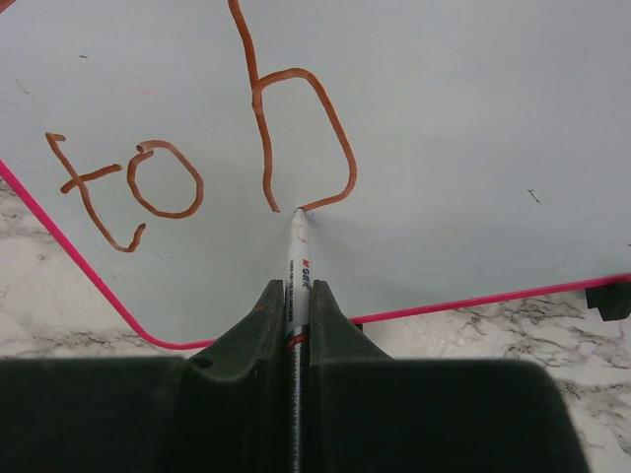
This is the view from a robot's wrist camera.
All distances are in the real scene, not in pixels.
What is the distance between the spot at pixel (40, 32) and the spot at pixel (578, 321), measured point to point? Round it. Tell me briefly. 0.31 meters
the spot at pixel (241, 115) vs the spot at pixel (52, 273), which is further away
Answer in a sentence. That would be the spot at pixel (52, 273).
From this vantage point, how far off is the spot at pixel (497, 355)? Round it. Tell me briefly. About 0.25 meters.
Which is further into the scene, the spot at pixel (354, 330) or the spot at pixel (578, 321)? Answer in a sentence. The spot at pixel (578, 321) is deeper.
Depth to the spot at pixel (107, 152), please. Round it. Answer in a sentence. The camera is 0.17 meters from the spot at pixel (107, 152).
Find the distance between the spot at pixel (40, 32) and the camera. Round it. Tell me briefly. Somewhere near 0.14 meters.
